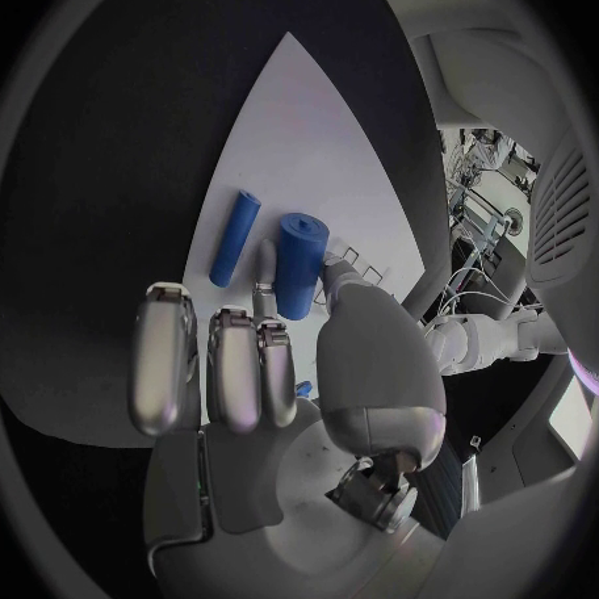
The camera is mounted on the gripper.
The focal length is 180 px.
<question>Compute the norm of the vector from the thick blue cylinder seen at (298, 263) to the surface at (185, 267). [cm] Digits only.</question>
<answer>7.7</answer>
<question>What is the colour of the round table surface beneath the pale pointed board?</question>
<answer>Black or very dark grey</answer>
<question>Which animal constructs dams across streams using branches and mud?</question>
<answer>The beaver</answer>
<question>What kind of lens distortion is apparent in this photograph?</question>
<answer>Wide-angle fisheye distortion</answer>
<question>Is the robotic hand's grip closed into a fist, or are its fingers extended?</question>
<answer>Its fingers are extended</answer>
